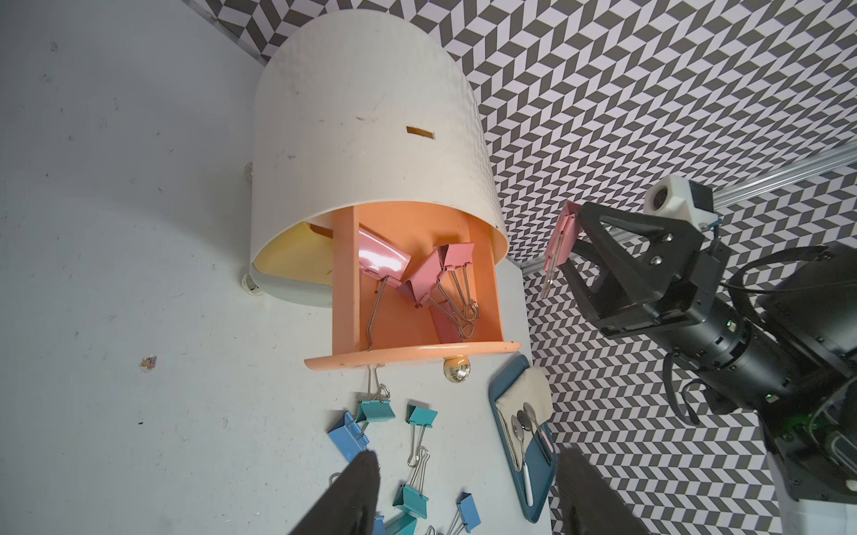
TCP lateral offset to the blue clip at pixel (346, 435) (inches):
5.0 left
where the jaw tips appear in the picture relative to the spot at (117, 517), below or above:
above
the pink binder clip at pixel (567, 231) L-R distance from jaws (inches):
3.8 right
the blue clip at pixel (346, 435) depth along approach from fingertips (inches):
7.1
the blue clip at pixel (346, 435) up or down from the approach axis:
down
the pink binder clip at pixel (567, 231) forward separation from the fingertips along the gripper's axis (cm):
18.4
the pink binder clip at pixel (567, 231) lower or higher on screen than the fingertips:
higher
